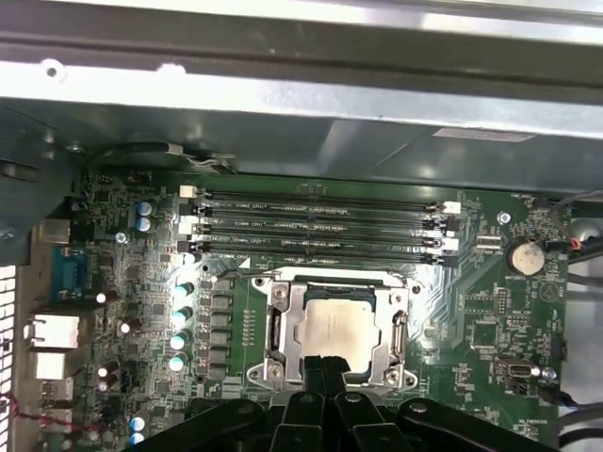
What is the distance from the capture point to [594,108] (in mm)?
76

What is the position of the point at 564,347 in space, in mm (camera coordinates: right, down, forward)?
(163, 72, 226)

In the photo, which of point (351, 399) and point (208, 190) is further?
point (208, 190)

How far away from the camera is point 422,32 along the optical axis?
0.074 meters

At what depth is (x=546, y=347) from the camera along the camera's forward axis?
9.02 inches

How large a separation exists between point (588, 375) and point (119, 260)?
0.308m

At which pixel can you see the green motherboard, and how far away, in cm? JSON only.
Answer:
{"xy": [491, 310], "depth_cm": 22.7}

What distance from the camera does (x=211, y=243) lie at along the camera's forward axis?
218 millimetres

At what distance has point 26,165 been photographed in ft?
0.469

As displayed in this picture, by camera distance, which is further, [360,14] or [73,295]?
[73,295]

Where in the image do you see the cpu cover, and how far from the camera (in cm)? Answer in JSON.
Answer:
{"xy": [326, 288], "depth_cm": 21.8}

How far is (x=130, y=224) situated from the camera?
21.8cm

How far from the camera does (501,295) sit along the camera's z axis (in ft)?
0.747

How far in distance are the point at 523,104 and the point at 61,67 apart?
0.092 m

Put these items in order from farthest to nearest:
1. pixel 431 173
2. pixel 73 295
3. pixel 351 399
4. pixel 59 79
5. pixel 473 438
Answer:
pixel 73 295, pixel 431 173, pixel 351 399, pixel 473 438, pixel 59 79

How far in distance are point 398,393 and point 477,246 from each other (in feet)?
0.331

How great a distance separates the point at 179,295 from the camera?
212 millimetres

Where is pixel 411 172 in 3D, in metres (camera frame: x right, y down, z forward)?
(0.057, -0.029, 0.189)

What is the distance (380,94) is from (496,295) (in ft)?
0.648
